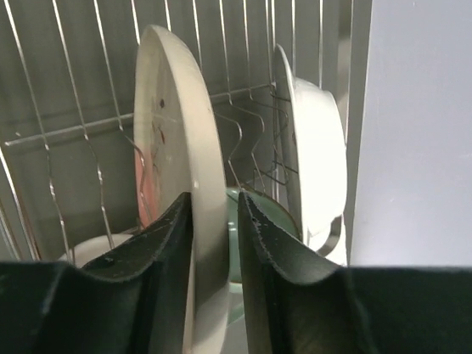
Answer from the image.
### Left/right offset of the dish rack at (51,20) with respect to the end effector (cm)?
13.0 cm to the left

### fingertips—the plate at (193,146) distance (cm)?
around 3.2 cm

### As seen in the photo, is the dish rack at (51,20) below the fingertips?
no

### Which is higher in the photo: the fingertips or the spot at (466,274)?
the fingertips

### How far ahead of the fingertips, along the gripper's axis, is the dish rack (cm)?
around 16.5 cm

